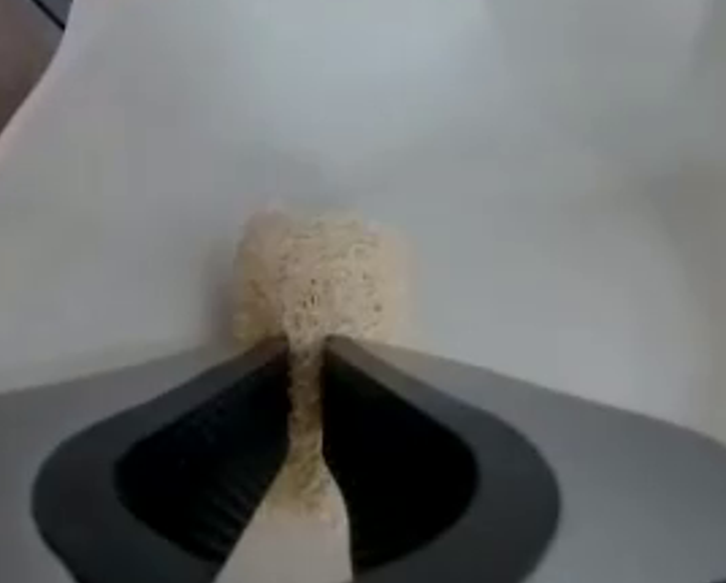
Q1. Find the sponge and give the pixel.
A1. 321,277

